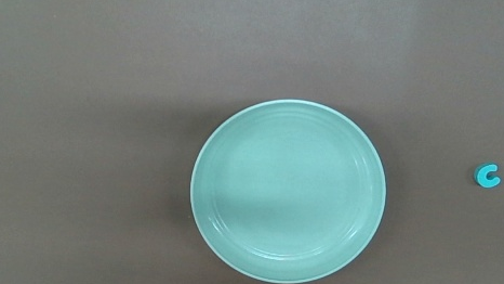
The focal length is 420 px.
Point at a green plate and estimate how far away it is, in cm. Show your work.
Pixel: (288, 183)
Endpoints: (190, 191), (385, 191)
Apparent size = 385 - 190 = 195 px
True size ≈ 19.7 cm
Distance from the camera = focal length * true size / apparent size = 420 * 19.7 / 195 = 42.4 cm
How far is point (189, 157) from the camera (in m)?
0.448
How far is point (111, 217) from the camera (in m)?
0.473
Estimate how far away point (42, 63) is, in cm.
43.0
